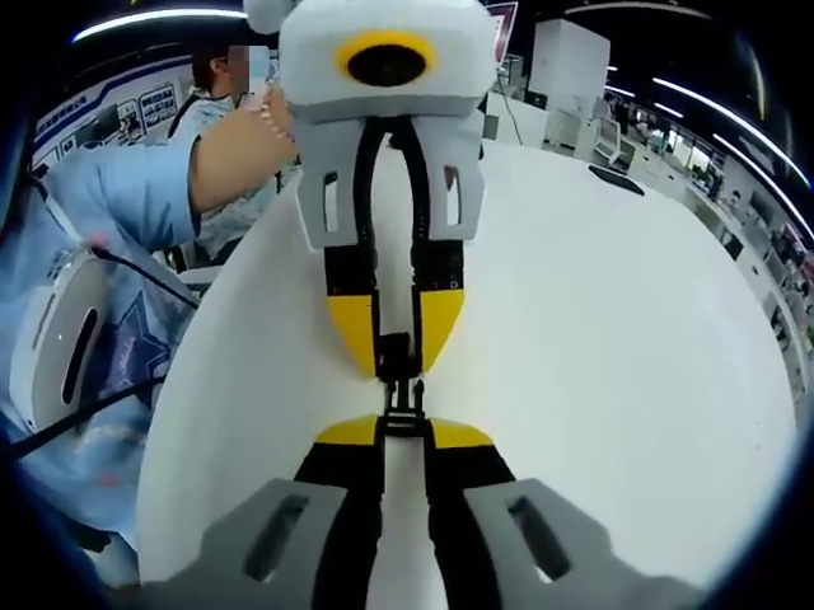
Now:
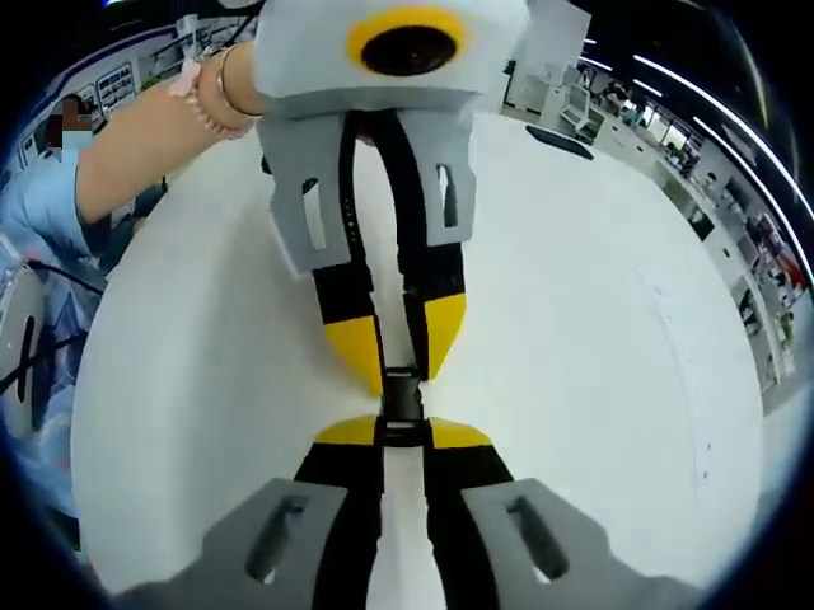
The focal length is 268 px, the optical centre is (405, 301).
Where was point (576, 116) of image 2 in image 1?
[609, 148]
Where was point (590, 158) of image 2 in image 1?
[642, 194]
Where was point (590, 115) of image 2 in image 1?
[622, 146]
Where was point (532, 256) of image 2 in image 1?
[632, 284]
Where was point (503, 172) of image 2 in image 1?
[590, 212]
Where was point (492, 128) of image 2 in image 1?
[564, 170]
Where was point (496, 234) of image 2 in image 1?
[606, 267]
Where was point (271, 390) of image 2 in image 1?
[486, 401]
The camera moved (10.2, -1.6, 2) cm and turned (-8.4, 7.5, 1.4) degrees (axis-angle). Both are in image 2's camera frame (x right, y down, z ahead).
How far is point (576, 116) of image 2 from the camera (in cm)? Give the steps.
In image 1: (609, 148)
Lens distortion: too large to triangulate
Estimated depth ≈ 210.2 cm
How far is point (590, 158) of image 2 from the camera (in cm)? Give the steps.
In image 1: (642, 194)
Lens distortion: too large to triangulate
Estimated depth ≈ 44.9 cm
